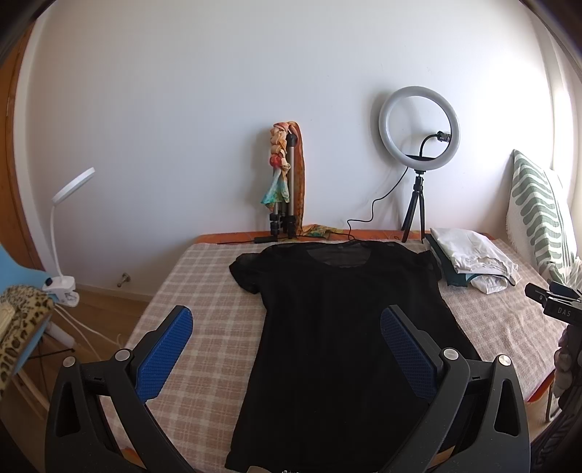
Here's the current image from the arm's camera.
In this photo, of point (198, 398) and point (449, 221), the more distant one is point (449, 221).
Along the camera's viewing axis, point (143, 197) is 26.3 inches out.
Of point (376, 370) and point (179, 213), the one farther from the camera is point (179, 213).
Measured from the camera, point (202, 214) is 27.5 inches away.
